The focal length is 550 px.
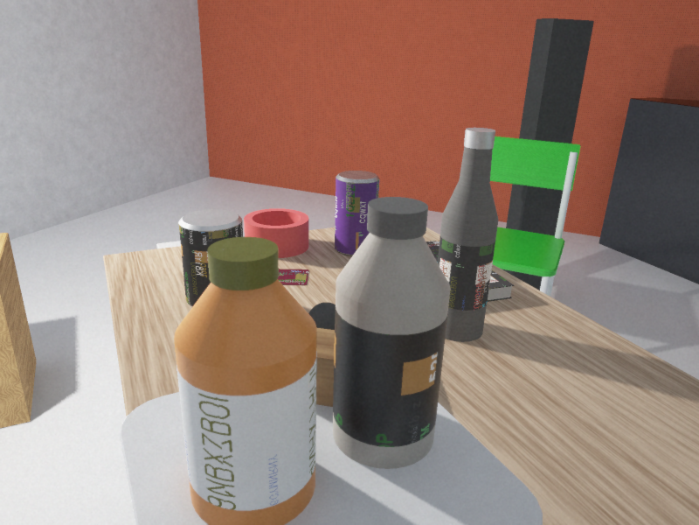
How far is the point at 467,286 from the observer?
592mm

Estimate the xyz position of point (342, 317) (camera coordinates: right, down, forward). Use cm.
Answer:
(-0.4, 2.8, 28.1)

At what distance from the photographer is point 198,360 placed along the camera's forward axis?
0.226 meters

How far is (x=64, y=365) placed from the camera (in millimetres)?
2135

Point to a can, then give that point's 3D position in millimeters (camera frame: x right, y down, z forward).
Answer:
(353, 208), at (6, -80, 814)

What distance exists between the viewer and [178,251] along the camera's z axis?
846mm

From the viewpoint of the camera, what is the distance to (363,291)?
267 millimetres

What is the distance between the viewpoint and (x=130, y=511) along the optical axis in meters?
1.497

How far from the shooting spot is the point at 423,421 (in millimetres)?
295

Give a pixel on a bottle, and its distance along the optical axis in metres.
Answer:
(469, 239), 0.572 metres

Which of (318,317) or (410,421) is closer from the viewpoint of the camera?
(410,421)

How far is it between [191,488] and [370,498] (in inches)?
3.50

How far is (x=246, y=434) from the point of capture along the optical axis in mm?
235

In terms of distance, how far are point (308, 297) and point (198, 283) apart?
0.143 metres

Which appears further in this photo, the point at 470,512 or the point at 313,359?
the point at 470,512

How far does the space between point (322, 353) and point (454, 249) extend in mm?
283

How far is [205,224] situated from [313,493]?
0.413 m

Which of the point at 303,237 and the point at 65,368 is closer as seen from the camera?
the point at 303,237

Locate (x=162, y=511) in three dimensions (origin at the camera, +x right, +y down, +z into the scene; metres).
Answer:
(-0.091, 0.122, 0.268)
